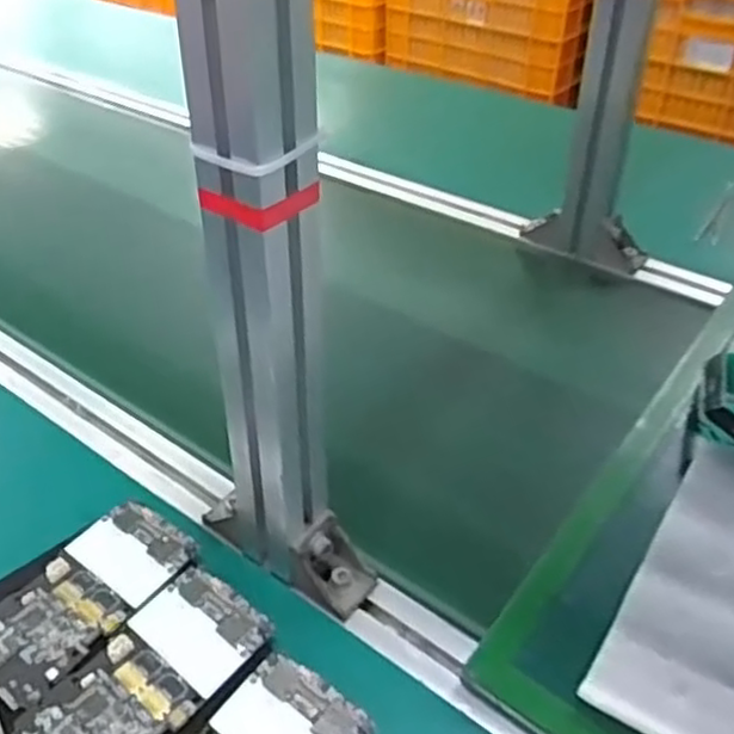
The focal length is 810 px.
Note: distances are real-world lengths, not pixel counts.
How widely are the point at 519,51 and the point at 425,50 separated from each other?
260mm

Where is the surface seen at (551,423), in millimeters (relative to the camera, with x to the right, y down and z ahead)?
(134, 40, 609)

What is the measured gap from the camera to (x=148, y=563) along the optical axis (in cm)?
49.1

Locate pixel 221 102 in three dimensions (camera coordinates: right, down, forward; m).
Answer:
(-0.058, -0.105, 0.307)

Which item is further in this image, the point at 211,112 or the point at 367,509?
the point at 367,509

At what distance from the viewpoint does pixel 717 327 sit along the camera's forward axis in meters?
0.695

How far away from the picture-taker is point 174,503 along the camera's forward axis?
1.789 feet

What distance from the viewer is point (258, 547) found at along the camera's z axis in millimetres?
498

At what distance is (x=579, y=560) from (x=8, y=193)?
1.150 m

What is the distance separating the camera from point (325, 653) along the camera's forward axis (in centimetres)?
46.6

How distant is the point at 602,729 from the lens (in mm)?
421

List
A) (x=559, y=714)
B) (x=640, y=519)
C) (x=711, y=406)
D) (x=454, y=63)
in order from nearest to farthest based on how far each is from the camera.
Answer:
(x=559, y=714) < (x=640, y=519) < (x=711, y=406) < (x=454, y=63)

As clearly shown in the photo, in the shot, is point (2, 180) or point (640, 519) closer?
point (640, 519)

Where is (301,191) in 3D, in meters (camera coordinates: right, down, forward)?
(-0.029, -0.076, 0.343)

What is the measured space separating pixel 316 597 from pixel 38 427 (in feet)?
0.876

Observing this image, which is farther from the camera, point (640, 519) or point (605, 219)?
point (605, 219)

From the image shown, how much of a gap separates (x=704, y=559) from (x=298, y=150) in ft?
1.134

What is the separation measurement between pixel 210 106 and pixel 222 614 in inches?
11.41

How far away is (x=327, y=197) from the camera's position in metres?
0.921

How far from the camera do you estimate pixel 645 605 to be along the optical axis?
1.554ft

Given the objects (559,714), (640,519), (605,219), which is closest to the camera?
(559,714)

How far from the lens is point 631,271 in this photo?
780mm

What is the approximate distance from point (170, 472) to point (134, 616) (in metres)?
0.124
